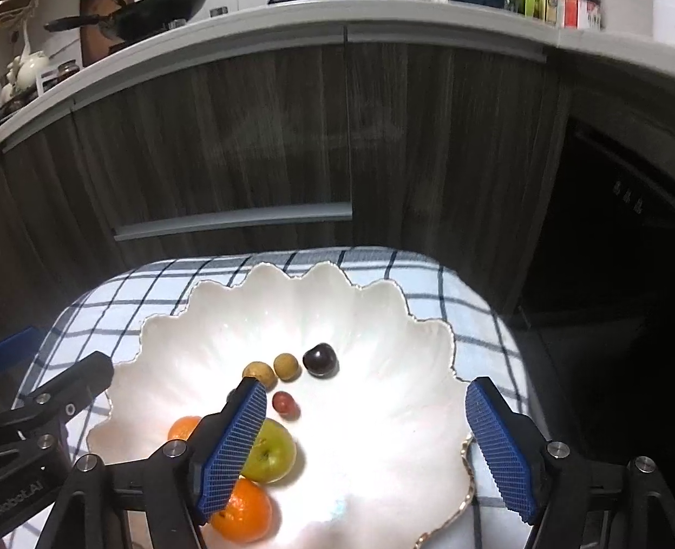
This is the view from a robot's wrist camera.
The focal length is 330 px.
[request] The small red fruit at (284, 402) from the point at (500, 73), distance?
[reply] 23.3 in
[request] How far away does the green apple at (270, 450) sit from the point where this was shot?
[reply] 7.6 in
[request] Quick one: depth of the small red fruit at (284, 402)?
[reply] 9.8 in
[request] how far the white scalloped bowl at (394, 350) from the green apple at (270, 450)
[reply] 5.0 in
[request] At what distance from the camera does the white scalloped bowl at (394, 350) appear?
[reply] 10.4 in
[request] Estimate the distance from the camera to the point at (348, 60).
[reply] 18.4 in
